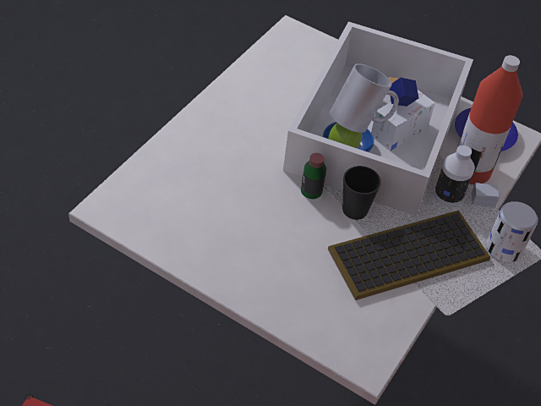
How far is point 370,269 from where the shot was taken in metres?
1.697

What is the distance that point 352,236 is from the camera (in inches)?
69.72

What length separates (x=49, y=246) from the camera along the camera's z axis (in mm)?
2798

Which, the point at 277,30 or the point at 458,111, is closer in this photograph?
the point at 458,111

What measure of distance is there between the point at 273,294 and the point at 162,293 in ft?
3.646

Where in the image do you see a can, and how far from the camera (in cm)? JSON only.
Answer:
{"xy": [511, 232], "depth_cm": 168.4}

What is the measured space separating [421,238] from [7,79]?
207.8cm

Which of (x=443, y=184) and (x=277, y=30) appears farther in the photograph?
(x=277, y=30)

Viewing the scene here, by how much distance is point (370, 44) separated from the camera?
6.682 feet

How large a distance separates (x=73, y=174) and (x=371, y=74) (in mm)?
1478

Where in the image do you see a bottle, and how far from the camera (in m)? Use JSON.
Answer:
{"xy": [314, 177], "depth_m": 1.777}

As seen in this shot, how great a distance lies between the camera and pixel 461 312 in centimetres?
275.4

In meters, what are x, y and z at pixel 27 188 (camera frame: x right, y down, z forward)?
(-0.823, -0.050, 2.949)

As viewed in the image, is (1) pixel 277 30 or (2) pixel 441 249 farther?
(1) pixel 277 30

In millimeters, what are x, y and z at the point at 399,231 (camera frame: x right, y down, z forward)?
(261, 57, 1765)

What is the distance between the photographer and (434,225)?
1.782 m

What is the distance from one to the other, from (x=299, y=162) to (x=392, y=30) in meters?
1.985

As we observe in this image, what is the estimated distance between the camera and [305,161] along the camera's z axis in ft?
5.988

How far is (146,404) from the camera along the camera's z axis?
2.465 m
